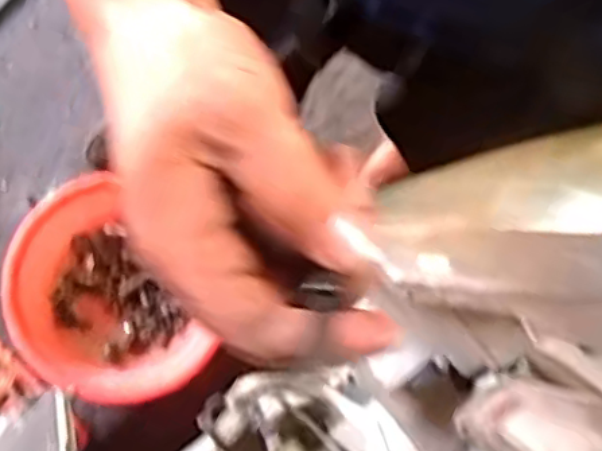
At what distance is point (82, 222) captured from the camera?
1354 millimetres

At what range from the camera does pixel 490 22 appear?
48.7 cm

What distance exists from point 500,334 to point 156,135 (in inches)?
11.31

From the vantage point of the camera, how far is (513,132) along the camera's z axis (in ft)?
1.846

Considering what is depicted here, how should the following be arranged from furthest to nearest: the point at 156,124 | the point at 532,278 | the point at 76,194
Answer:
the point at 76,194
the point at 532,278
the point at 156,124

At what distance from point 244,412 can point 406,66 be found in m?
0.285

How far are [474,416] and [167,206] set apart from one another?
0.303 meters

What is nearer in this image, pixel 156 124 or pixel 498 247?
pixel 156 124

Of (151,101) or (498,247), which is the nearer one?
(151,101)

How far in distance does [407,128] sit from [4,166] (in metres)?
1.050

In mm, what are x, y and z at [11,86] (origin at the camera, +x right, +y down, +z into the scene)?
(-547, -261, 1446)

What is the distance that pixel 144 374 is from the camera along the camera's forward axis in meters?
1.320

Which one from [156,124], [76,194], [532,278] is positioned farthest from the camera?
[76,194]

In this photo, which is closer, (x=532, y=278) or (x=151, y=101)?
(x=151, y=101)

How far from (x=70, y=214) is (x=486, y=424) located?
3.286 ft

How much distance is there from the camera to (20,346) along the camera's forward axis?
1.272 meters

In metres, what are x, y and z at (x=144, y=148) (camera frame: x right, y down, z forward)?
(-0.053, -0.026, 0.261)

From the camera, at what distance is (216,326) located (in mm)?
267

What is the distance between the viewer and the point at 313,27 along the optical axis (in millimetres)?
611

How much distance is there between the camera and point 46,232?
1.294 metres

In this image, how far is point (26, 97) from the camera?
145.2 cm

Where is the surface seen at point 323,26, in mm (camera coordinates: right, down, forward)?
(17, -153, 606)

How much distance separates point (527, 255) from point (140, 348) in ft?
3.267
